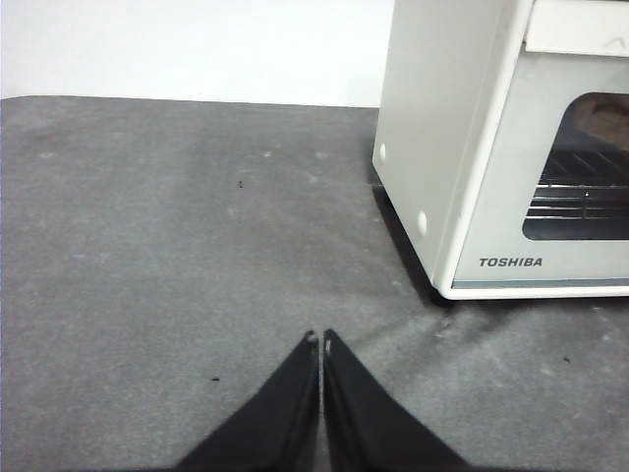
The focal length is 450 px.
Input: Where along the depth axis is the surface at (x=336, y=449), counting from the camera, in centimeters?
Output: Approximately 9.2 cm.
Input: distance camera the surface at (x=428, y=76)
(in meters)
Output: The surface at (x=428, y=76) sits about 0.297 m away.
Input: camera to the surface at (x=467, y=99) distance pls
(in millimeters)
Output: Looks like 239 mm.
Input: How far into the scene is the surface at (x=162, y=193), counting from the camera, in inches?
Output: 16.8 in.
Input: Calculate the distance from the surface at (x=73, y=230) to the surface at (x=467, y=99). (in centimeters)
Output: That's roughly 31.5 cm.
